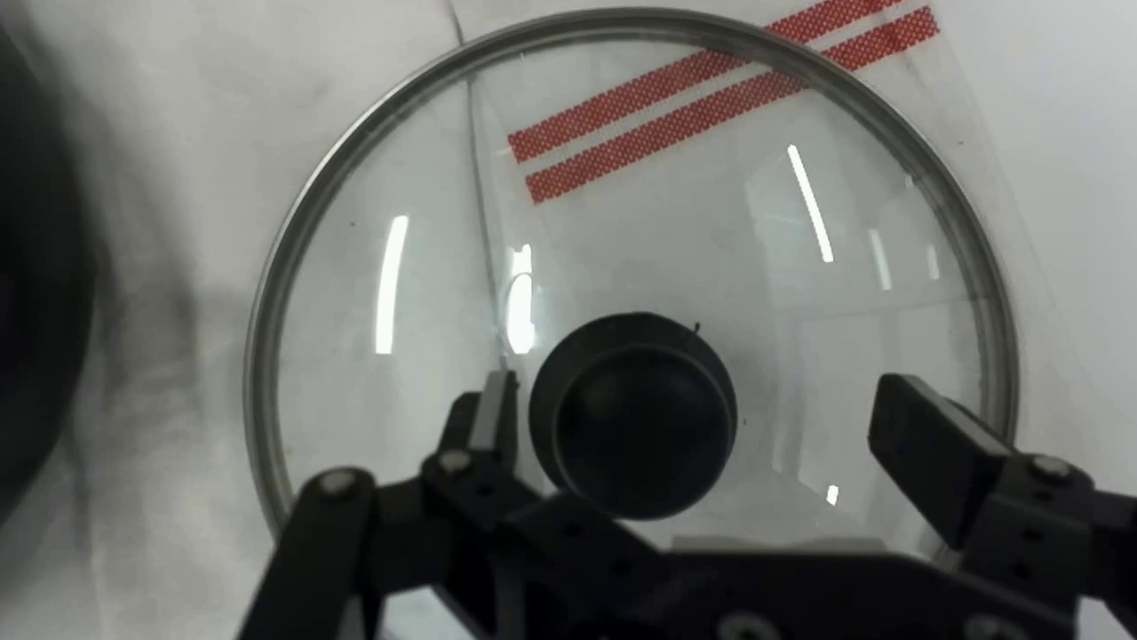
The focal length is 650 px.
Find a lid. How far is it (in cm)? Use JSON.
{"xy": [633, 192], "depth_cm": 22.0}
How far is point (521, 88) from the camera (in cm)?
21.8
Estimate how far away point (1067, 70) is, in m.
0.219
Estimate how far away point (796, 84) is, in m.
0.218
